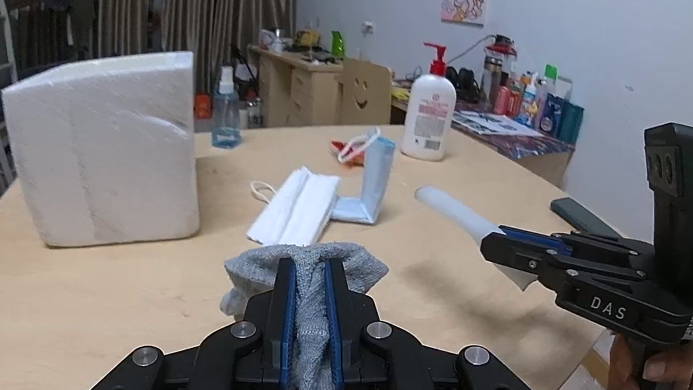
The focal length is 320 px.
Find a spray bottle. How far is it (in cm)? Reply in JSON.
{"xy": [226, 109], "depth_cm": 47.0}
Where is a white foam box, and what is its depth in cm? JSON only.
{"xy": [104, 145], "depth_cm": 21.9}
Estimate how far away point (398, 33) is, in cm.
175.0
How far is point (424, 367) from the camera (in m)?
0.06
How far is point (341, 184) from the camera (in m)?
0.41
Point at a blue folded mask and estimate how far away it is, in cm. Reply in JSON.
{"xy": [369, 192], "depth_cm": 32.6}
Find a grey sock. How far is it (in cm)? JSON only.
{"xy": [306, 322], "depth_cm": 9.8}
